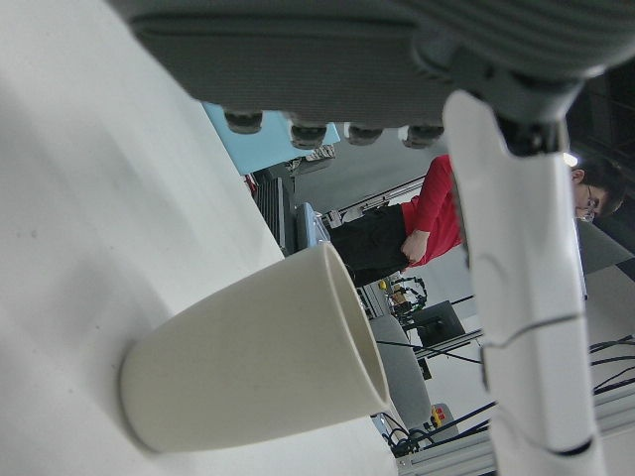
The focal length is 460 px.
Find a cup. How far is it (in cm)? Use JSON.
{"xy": [258, 362], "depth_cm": 16.1}
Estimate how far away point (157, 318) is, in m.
0.24
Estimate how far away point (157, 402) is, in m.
0.17
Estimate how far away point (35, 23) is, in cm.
23.2
